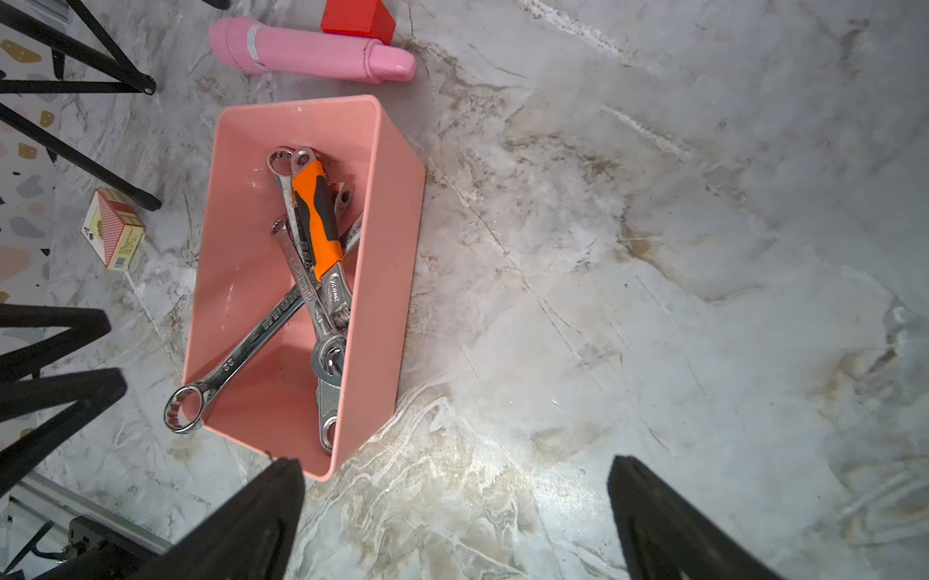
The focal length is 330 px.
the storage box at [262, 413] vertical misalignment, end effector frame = Down by 11.9 centimetres
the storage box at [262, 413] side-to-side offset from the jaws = Left by 16.3 centimetres
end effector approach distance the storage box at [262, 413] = 13.4 centimetres
